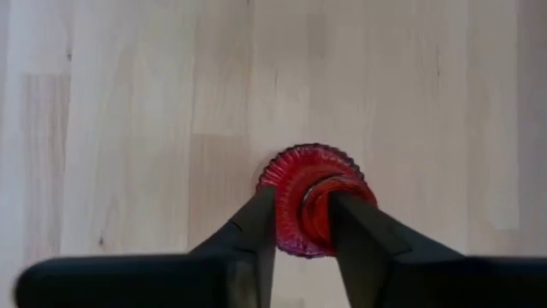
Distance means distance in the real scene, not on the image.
As the crow flies, the spot at pixel (225, 62) to the spot at pixel (185, 245) is 14.9 cm.
Measured in 3D, the distance from the spot at pixel (216, 281) to the spot at pixel (471, 233) is 27.1 cm.
In camera coordinates, the spot at pixel (225, 62) has a depth of 22.4 cm.
The distance between the lens and the spot at pixel (471, 233) is 23.5 cm.
The spot at pixel (216, 281) appears at a camera distance of 3.6 cm.
